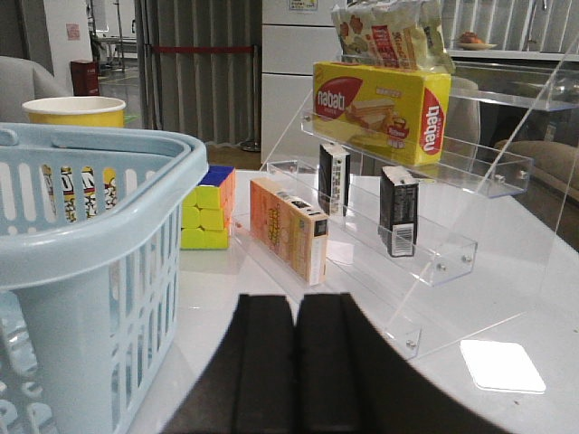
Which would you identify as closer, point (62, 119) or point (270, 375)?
point (270, 375)

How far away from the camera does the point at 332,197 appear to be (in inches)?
19.64

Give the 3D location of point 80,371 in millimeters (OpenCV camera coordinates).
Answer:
(-110, 88, 240)

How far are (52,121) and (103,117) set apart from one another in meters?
0.056

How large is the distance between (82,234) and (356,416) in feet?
0.520

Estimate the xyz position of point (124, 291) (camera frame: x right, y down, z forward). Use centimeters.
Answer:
(-9.3, 4.9, 25.7)

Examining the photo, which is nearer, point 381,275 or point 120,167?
point 120,167

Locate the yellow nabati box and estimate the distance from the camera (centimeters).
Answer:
(380, 100), 47.9 centimeters

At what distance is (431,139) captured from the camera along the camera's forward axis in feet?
1.488

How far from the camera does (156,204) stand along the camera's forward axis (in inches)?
9.52

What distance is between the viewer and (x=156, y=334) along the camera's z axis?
34.7cm

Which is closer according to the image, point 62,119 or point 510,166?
point 510,166

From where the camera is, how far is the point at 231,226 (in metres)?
0.620

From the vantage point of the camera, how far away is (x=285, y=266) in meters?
0.536

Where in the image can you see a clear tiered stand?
(433, 244)

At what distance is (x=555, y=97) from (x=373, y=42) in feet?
0.729

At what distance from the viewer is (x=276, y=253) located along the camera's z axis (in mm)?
555

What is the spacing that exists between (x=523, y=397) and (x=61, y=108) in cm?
60.7

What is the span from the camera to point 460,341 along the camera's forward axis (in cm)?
42.7
